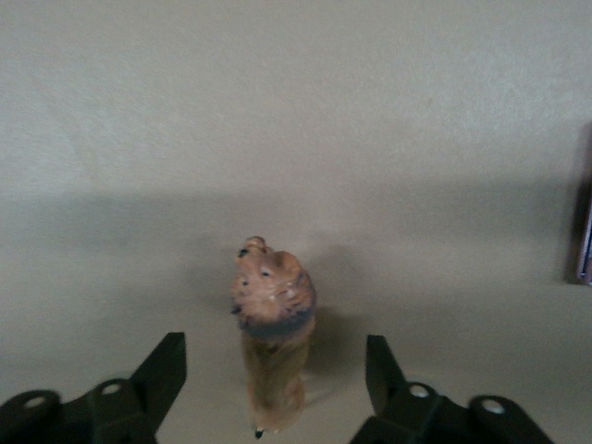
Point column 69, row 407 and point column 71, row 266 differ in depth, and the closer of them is point column 69, row 407.
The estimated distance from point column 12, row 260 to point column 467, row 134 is 25.8 cm.
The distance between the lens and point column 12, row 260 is 20.3 cm.
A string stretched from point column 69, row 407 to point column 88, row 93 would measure 15.2 cm.
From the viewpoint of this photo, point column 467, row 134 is 17.8 cm away.
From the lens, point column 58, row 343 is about 21.0 cm away.
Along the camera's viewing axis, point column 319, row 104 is 17.9 cm out.
